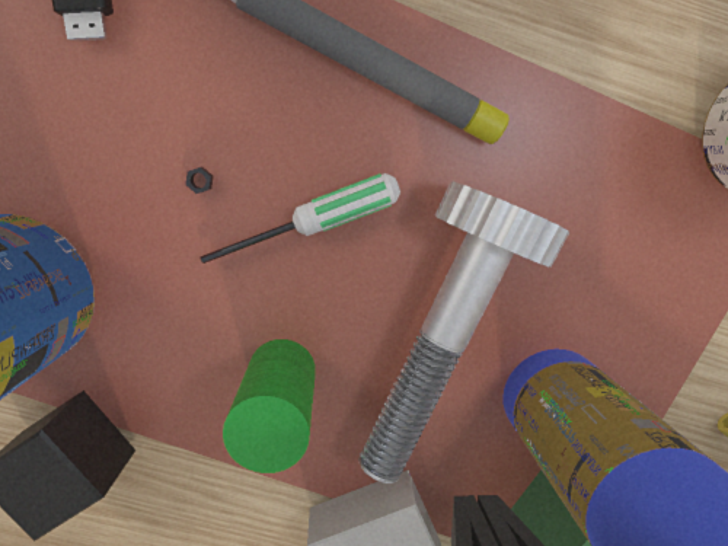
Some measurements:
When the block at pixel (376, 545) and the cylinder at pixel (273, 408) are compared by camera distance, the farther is the block.
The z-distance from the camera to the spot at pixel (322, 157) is 0.21 m.
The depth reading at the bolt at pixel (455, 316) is 0.20 m.
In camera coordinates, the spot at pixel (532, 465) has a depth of 0.25 m.
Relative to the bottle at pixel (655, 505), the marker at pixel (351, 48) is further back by 0.05 m.
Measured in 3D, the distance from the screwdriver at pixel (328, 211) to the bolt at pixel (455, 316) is 0.06 m.
